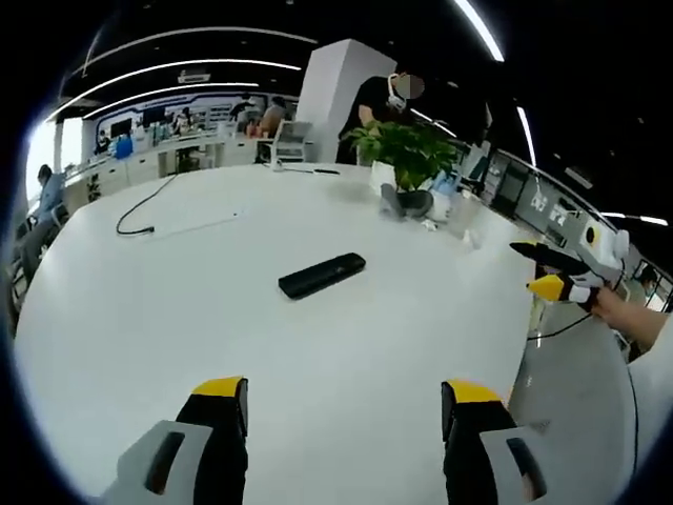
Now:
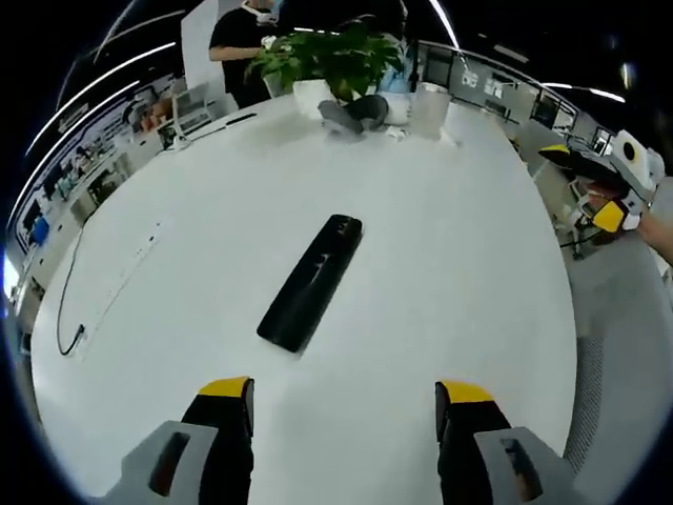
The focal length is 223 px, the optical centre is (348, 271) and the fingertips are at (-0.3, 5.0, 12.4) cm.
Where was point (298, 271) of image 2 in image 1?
[321, 265]
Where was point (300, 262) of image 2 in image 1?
[325, 262]
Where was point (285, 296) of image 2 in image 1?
[307, 273]
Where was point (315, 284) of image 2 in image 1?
[328, 277]
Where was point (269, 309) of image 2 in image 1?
[293, 273]
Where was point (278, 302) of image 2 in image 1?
[300, 273]
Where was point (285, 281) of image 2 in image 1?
[312, 265]
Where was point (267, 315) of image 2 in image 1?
[290, 275]
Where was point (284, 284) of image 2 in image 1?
[311, 266]
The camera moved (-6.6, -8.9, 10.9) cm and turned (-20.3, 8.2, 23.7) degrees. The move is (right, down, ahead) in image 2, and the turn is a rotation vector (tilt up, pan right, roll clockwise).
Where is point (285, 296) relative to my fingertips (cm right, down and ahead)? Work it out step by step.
In image 1: (307, 273)
Lens distortion: small
Without the rotation = (307, 273) rotated by (20.3, -8.2, -23.7) degrees = (258, 217)
Shift in y = 217 − 296 = -79 px
Pixels from centre = 217 − 271 = -54 px
Depth = (focal length × move down − pixels from centre × move ahead) ÷ shift = (223 × (-8.9) − (-54) × 10.9) ÷ (-79) = (-1984.7 − (-588.6)) ÷ (-79) = -1396.1 ÷ (-79) = 17.7 cm
Right of the camera = (x − centre x) × depth ÷ focal length = (285 − 348) × 17.7 ÷ 223 = -5.0 cm
Down from the camera = (y − centre y) × depth ÷ focal length = (296 − 271) × 17.7 ÷ 223 = 2.0 cm
Offset = (right, down, depth) − fingertips = (-5.0, 2.0, 17.7) − (-0.3, 5.0, 12.4) = (-4.7, -3.0, 5.3) cm
Would closing now pinch that exact spot? no
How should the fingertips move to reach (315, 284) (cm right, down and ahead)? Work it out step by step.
In image 1: (328, 277)
Lens distortion: small
Without the rotation = (328, 277) rotated by (20.3, -8.2, -23.7) degrees = (281, 212)
Shift in y = 212 − 284 = -72 px
Pixels from centre = 212 − 271 = -59 px
Depth = (focal length × move down − pixels from centre × move ahead) ÷ shift = (223 × (-8.9) − (-59) × 10.9) ÷ (-72) = (-1984.7 − (-643.1)) ÷ (-72) = -1341.6 ÷ (-72) = 18.6 cm
Right of the camera = (x − centre x) × depth ÷ focal length = (315 − 348) × 18.6 ÷ 223 = -2.8 cm
Down from the camera = (y − centre y) × depth ÷ focal length = (284 − 271) × 18.6 ÷ 223 = 1.1 cm
Offset = (right, down, depth) − fingertips = (-2.8, 1.1, 18.6) − (-0.3, 5.0, 12.4) = (-2.5, -3.9, 6.2) cm
Would closing now pinch that exact spot? no
